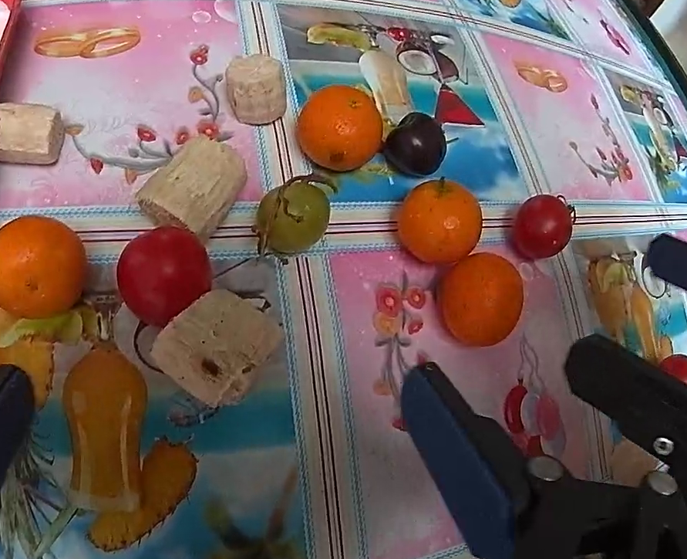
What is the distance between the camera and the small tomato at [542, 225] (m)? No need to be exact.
0.21
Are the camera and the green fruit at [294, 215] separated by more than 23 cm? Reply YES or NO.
NO
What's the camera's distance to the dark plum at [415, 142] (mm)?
199
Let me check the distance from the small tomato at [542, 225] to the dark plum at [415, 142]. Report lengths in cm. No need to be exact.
7
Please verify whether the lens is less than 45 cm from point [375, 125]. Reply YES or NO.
YES
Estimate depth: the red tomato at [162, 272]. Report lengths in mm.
137
